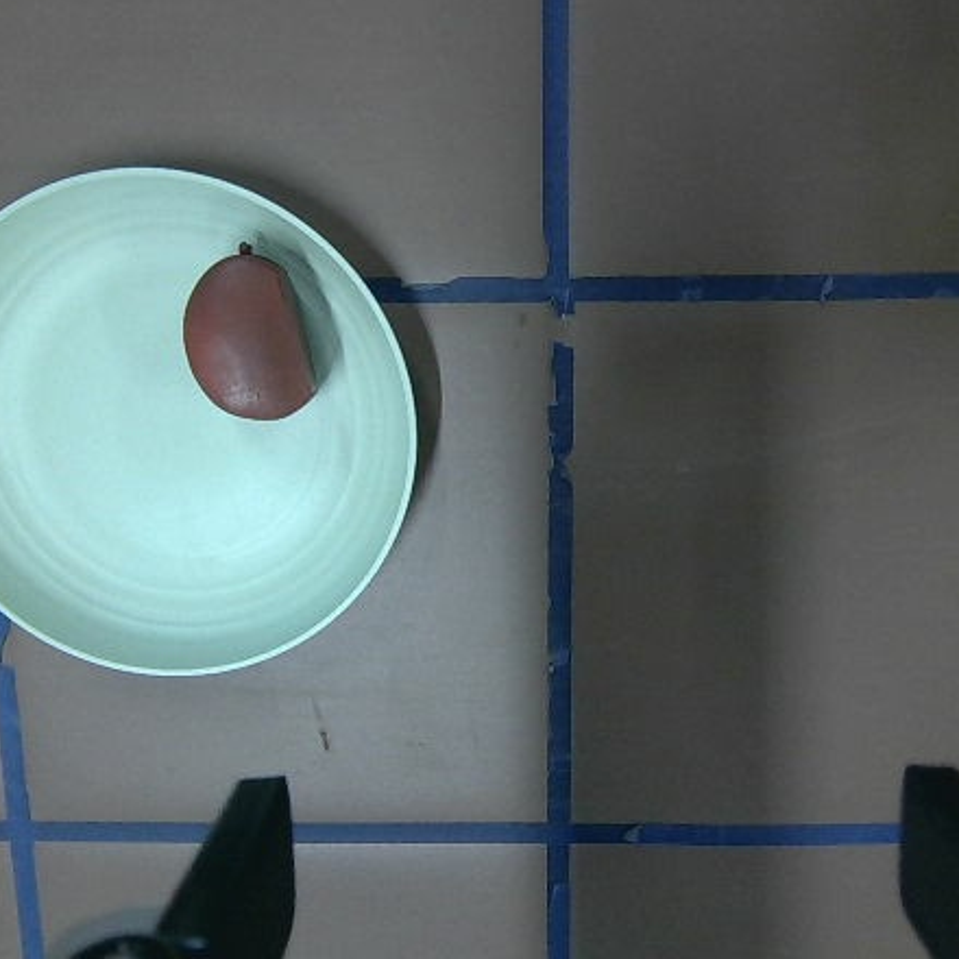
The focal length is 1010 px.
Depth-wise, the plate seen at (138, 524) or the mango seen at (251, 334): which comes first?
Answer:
mango
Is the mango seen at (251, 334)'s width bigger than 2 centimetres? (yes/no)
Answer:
yes
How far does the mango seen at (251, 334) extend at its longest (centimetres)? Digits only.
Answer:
6.0
